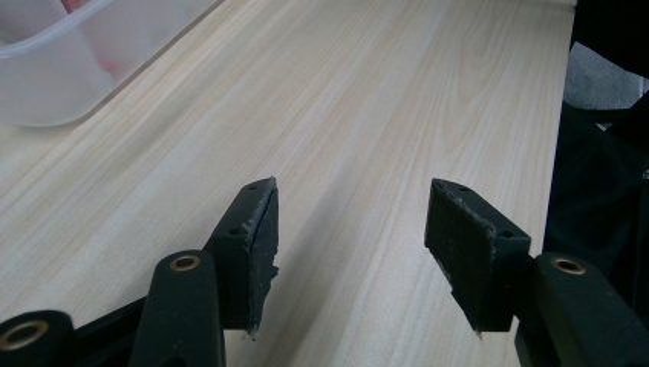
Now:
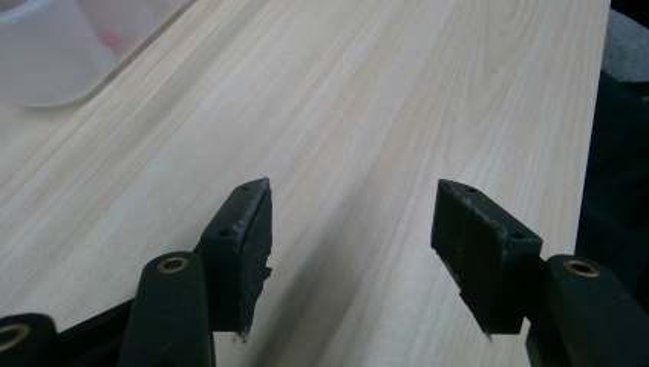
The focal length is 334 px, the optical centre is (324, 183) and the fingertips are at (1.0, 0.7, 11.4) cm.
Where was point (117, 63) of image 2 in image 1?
[114, 86]
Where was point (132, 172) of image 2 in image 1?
[125, 190]
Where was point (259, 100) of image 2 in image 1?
[249, 124]
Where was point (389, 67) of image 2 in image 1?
[371, 96]
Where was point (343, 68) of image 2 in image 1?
[328, 95]
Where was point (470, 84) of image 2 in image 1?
[446, 113]
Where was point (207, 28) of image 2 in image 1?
[201, 54]
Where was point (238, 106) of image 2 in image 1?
[228, 129]
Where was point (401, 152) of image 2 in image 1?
[382, 175]
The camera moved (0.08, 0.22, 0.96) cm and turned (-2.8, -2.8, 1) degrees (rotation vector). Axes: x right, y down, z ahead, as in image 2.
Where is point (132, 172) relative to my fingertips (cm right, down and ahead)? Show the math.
In image 1: (125, 190)
Lens distortion: small
Corrected for the turn = (125, 190) rotated by (2.8, 2.8, -1) degrees = (147, 177)
Parallax in x = 147 - 132 = 15 px
Pixels from centre = 147 - 324 = -177 px
Depth = (focal length · move right - pixels from centre · move ahead) / parallax = (334 · 0.08 - (-177) · 0.96) / 15 = (26.72 - (-169.92)) / 15 = 196.64 / 15 = 13.1 cm
Right of the camera = (x - centre x) · depth / focal length = (132 - 324) · 13.1 / 334 = -7.5 cm
Down from the camera = (y - centre y) · depth / focal length = (172 - 183) · 13.1 / 334 = -0.4 cm
Offset = (right, down, depth) - fingertips = (-7.5, -0.4, 13.1) - (1.0, 0.7, 11.4) = (-8.5, -1.1, 1.7) cm
Would closing now pinch that exact spot? no
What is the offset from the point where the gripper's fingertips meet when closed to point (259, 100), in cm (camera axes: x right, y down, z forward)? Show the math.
In image 1: (249, 124)
Lens distortion: small
Corrected for the turn = (249, 124) rotated by (2.8, 2.8, -1) degrees = (264, 109)
Parallax in y = 109 - 100 = 9 px, too small to triangulate
Estimated depth ≈ 15.8 cm
Right of the camera = (x - centre x) · depth / focal length = (259 - 324) · 15.8 / 334 = -3.1 cm
Down from the camera = (y - centre y) · depth / focal length = (100 - 183) · 15.8 / 334 = -3.9 cm
Offset = (right, down, depth) - fingertips = (-3.1, -3.9, 15.8) - (1.0, 0.7, 11.4) = (-4.1, -4.6, 4.4) cm
Would closing now pinch that exact spot? no
